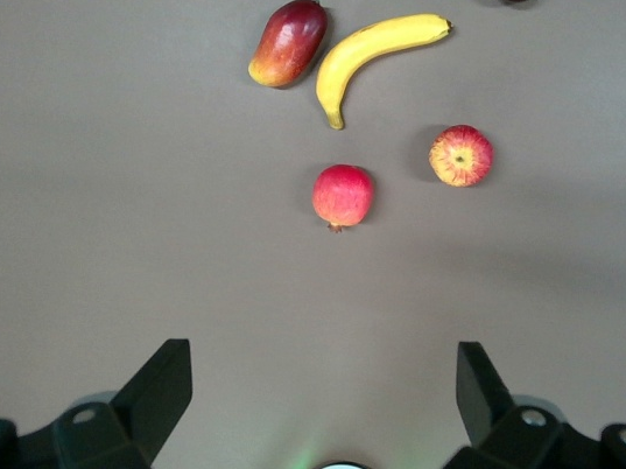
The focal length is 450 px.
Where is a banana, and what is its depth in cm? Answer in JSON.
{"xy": [403, 32], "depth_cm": 53.5}
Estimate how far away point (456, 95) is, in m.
0.58
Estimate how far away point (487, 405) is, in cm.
11.6
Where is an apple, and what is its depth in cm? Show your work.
Location: (461, 154)
Edge pixels: (438, 134), (482, 178)
Size in pixels = √((482 − 438)² + (178 − 134)²) = 62 px
Physical size ≈ 7.3 cm
Depth = focal length × physical size ÷ size in pixels = 450 × 7.3 ÷ 62 = 53.0 cm
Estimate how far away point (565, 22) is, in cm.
54.2
